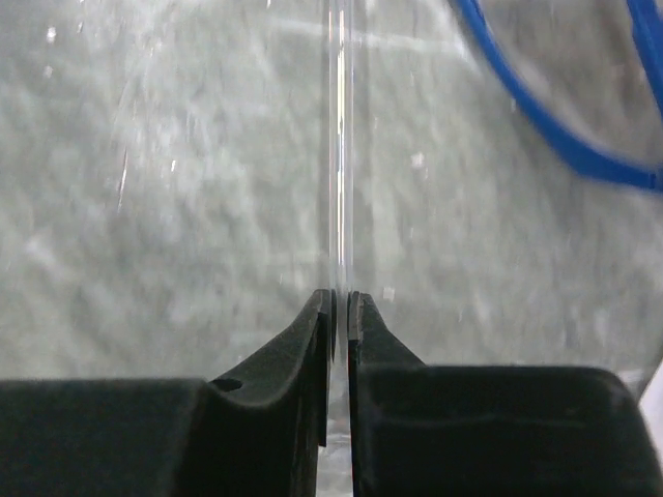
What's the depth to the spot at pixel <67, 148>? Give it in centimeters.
15.1 cm
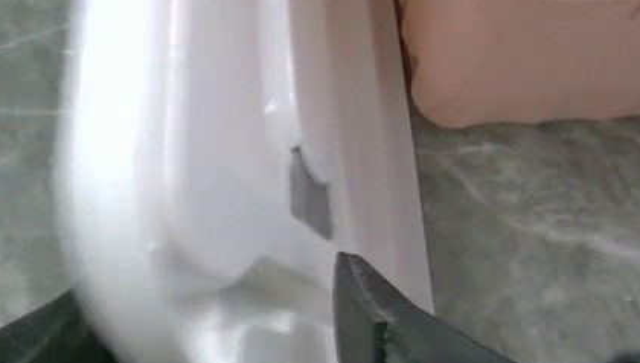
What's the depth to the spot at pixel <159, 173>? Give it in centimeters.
8.6 cm
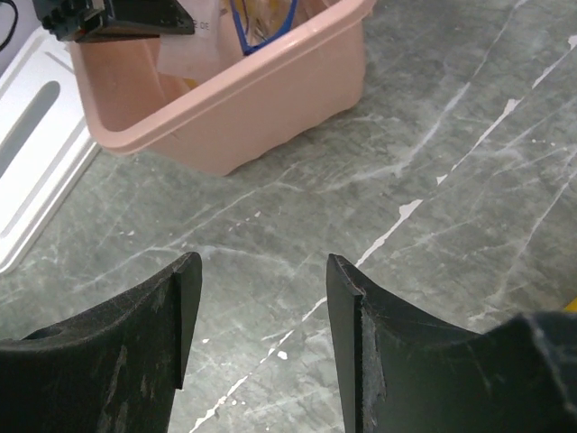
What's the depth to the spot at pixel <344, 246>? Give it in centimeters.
34.2 cm
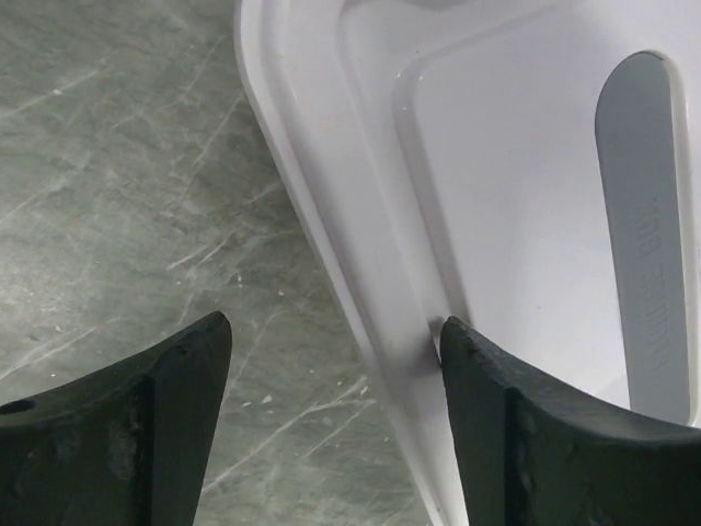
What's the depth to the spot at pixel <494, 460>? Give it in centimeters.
9.3 cm
